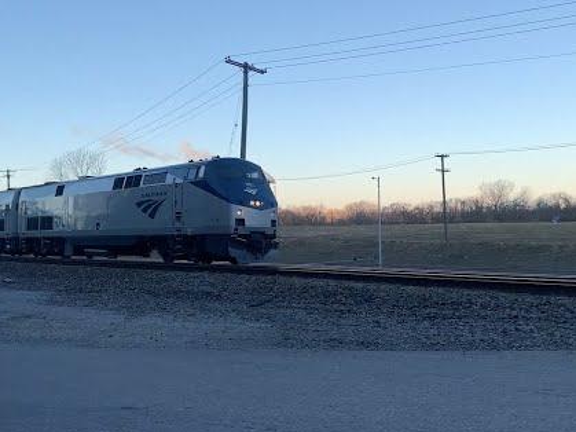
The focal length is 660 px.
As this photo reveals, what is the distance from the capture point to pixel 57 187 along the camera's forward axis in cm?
3266

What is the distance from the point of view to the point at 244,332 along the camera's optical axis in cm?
1239

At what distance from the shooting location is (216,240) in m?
23.6

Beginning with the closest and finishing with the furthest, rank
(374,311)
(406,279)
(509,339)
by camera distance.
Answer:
(509,339) < (374,311) < (406,279)

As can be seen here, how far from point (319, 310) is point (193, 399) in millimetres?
7502

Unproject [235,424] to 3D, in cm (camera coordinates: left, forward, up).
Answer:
(52, 654, -206)

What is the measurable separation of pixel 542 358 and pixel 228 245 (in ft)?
48.2

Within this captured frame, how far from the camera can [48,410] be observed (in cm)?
694

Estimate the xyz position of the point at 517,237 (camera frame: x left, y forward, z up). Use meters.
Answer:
(-21.08, 62.42, -1.97)

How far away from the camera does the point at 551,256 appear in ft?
149

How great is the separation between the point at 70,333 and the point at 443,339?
6.85 m

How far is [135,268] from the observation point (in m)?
23.0

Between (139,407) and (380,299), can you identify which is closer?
(139,407)

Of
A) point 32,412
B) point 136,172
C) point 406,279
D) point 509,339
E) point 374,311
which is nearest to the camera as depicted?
point 32,412

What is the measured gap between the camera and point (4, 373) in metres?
8.90

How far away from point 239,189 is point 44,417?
1754 cm

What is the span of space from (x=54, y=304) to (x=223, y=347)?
759 cm

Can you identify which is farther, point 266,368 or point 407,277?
point 407,277

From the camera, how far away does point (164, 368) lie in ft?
30.5

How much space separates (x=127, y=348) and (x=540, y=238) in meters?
54.7

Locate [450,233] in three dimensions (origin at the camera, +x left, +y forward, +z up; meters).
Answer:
(-17.10, 71.31, -1.83)

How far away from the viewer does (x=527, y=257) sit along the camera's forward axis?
45782 mm
